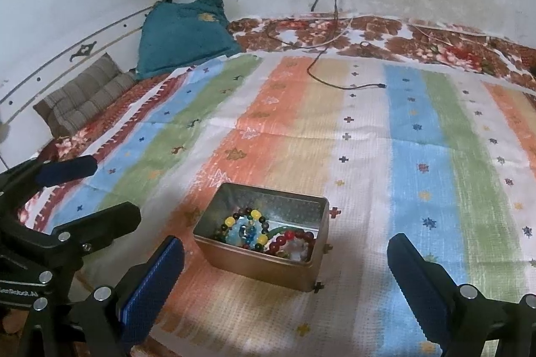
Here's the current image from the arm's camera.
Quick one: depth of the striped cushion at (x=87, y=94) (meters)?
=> 0.672 m
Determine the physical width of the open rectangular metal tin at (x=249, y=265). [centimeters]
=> 11.2 cm
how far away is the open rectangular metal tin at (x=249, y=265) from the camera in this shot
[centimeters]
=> 27.1 cm
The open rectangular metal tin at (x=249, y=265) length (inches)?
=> 6.6 in
